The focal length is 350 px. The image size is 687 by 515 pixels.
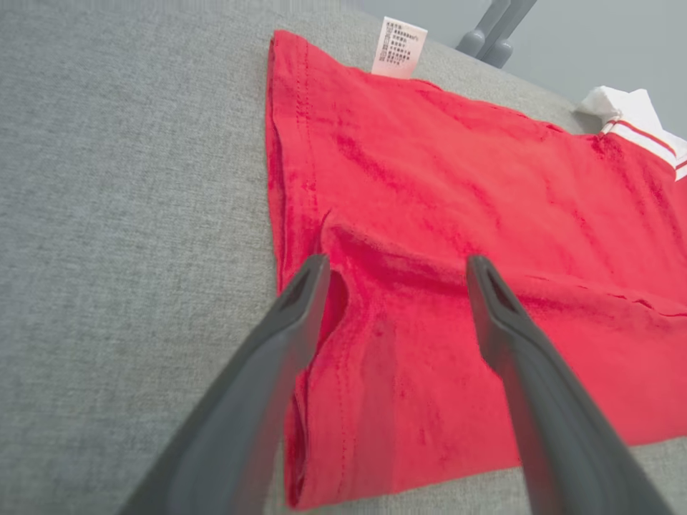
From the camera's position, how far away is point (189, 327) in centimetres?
12.6

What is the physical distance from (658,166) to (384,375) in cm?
30.3

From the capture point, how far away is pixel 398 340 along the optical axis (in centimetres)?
14.5

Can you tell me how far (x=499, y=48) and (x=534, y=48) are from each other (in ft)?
0.239

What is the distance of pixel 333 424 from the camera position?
12.4 centimetres

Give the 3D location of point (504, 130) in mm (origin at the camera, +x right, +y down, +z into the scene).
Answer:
(109, -86, 223)

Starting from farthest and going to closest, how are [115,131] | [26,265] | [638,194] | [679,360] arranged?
[638,194] > [679,360] > [115,131] > [26,265]

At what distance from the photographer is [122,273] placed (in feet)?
0.416

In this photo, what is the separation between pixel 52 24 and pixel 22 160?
0.244ft

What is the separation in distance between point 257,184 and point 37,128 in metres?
0.081

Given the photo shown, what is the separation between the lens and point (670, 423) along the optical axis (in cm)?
17.0

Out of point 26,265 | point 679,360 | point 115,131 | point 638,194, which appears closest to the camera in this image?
point 26,265

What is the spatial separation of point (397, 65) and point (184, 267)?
171 millimetres

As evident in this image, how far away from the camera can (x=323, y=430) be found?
0.402 ft

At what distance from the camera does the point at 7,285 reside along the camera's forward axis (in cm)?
11.7

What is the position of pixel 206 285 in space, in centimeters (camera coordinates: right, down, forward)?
(-4.9, 1.0, 13.3)

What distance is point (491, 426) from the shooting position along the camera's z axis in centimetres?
14.0

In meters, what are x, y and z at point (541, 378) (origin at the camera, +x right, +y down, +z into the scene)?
(0.039, 0.024, 0.065)

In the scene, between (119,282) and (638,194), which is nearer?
(119,282)

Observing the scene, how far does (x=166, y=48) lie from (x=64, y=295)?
0.122 metres

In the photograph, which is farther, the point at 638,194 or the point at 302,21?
the point at 638,194

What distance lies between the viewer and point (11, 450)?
10.3 centimetres

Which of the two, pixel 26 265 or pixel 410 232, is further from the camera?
pixel 410 232
